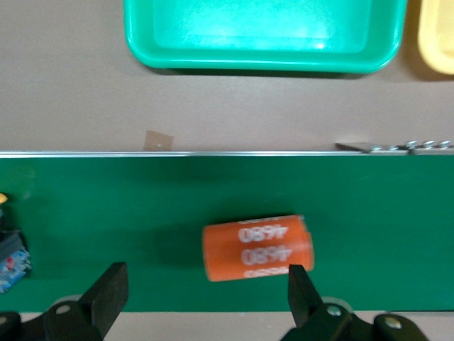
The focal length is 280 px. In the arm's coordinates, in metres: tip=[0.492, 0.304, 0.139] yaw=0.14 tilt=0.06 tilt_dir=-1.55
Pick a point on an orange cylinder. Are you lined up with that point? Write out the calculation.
Orange cylinder: at (257, 248)
Where the gripper would land: (214, 236)
Offset right in the picture ≈ 0.033 m
Offset up in the picture ≈ -0.007 m
Picture right, in the arm's axes = (cos(yaw), sin(yaw)) = (cos(0.14), sin(0.14)) = (0.990, 0.140)
Picture up, in the arm's axes = (-sin(yaw), cos(yaw)) = (-0.140, 0.990)
Move = offset right × picture right + offset up × picture up = 0.033 × (0.990, 0.140) + (-0.007) × (-0.140, 0.990) = (0.034, -0.002) m
Goal = tip + move = (0.492, 0.304) + (0.034, -0.002) = (0.526, 0.302) m
Length of the move = √(0.034² + (-0.002)²) = 0.034 m
Lined up (within 0.02 m)? 0.034 ≥ 0.02, so no
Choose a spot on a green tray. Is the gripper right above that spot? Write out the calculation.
Green tray: at (331, 35)
Where the gripper would land: (214, 236)
Offset right in the picture ≈ 0.116 m
Offset up in the picture ≈ 0.170 m
Picture right, in the arm's axes = (cos(yaw), sin(yaw)) = (cos(0.14), sin(0.14)) = (0.990, 0.140)
Picture up, in the arm's axes = (-sin(yaw), cos(yaw)) = (-0.140, 0.990)
Move = offset right × picture right + offset up × picture up = 0.116 × (0.990, 0.140) + 0.170 × (-0.140, 0.990) = (0.091, 0.185) m
Goal = tip + move = (0.492, 0.304) + (0.091, 0.185) = (0.583, 0.489) m
Length of the move = √(0.091² + 0.185²) = 0.206 m
Lined up (within 0.02 m)? 0.206 ≥ 0.02, so no
